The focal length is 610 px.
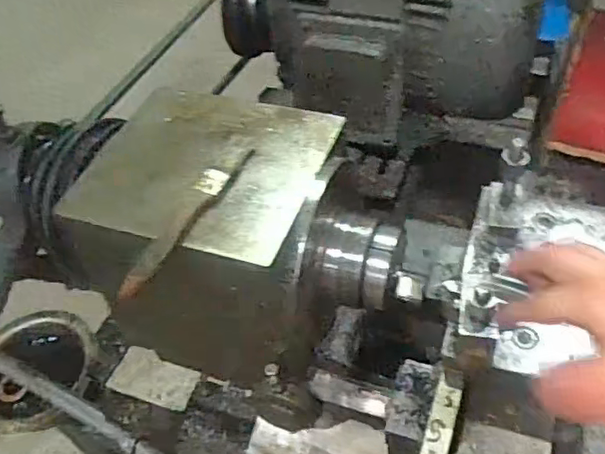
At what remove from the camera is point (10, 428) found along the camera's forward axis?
609mm

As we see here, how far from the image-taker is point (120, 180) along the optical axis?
0.467 metres

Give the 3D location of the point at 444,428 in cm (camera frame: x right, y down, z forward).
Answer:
(10.2, 14.5, 43.5)

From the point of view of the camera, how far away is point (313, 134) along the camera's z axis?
0.473 metres

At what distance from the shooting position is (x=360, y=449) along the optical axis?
0.572 m

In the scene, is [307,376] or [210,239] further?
[307,376]

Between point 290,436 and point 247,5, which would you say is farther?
point 247,5

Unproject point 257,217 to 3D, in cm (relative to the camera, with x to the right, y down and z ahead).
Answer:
(-3.1, -0.7, 42.7)

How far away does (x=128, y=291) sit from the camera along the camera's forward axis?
15.58 inches

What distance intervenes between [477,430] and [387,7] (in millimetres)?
443

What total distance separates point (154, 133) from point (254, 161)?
9.6cm

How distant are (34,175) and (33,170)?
0.035 feet

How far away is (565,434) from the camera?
1.479 feet

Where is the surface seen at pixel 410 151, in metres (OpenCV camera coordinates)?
(0.133, -0.093, 0.747)

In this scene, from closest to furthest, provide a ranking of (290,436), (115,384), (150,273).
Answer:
1. (150,273)
2. (290,436)
3. (115,384)

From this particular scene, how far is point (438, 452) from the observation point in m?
0.423

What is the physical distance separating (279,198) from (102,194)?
132 mm

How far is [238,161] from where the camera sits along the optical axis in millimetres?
458

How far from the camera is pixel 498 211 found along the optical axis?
0.517 meters

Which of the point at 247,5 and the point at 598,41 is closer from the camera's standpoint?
the point at 598,41

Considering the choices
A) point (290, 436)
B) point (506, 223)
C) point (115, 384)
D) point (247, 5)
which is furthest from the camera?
point (115, 384)

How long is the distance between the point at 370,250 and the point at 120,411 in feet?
1.241

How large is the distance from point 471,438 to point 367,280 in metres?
0.140
